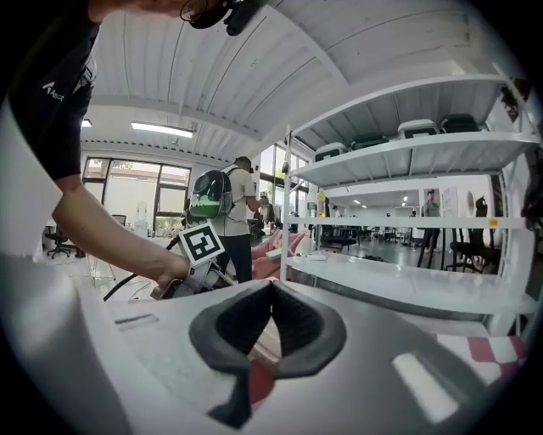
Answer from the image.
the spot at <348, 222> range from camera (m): 0.74
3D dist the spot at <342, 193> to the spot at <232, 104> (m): 6.82
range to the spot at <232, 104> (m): 1.78
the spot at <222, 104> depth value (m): 1.73
